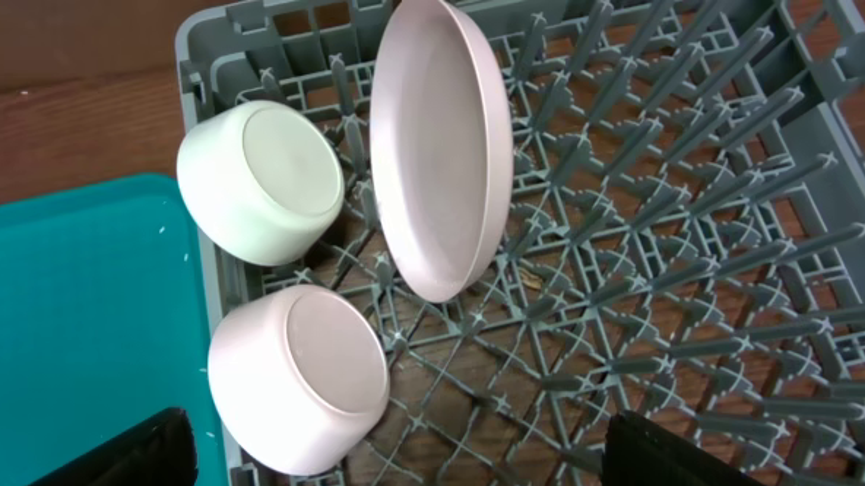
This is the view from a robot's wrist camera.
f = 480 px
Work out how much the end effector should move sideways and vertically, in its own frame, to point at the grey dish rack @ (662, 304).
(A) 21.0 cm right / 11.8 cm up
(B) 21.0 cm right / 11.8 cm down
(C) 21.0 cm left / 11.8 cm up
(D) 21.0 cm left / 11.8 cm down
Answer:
(B) 21.0 cm right / 11.8 cm down
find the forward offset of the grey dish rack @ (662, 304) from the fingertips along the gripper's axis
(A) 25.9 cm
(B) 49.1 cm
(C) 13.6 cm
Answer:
(A) 25.9 cm
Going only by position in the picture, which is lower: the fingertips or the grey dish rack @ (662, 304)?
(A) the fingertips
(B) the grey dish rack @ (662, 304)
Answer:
(A) the fingertips
